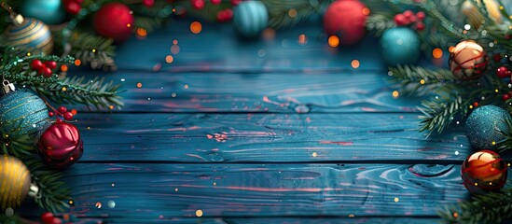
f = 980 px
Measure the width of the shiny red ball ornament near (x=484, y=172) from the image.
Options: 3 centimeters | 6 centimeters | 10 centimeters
6 centimeters
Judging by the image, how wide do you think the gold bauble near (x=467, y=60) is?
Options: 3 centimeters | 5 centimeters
5 centimeters
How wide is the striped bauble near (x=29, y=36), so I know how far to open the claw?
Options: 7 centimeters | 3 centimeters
7 centimeters
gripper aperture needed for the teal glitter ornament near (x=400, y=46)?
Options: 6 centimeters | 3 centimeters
6 centimeters
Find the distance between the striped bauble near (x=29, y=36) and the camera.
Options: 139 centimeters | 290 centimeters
139 centimeters
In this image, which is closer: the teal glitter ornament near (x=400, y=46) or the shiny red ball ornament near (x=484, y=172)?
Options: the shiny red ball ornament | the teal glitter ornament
the shiny red ball ornament
